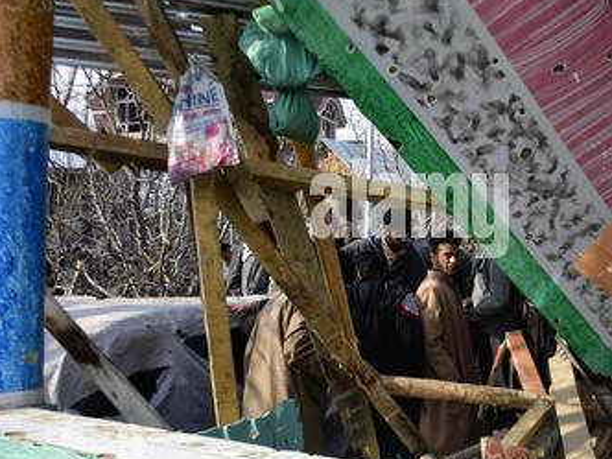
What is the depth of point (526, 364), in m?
3.978
